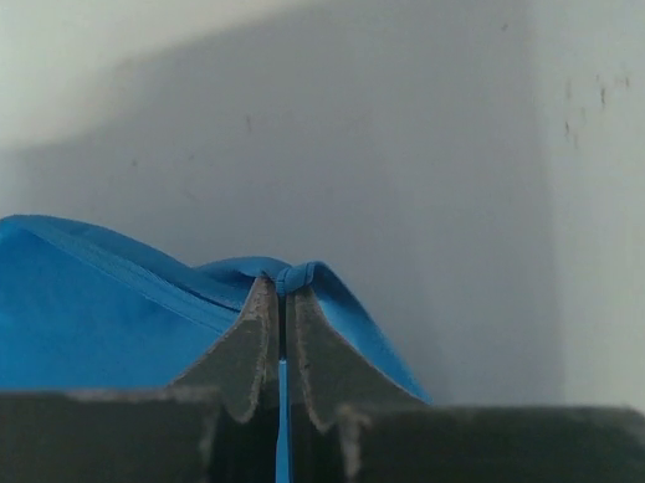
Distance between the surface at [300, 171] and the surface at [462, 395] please 15.2 centimeters
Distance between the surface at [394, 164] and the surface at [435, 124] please 3.0 centimeters
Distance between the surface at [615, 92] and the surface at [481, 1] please 7.4 centimeters
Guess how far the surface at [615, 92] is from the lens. 23.7 centimeters
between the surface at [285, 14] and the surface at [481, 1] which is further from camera the surface at [285, 14]
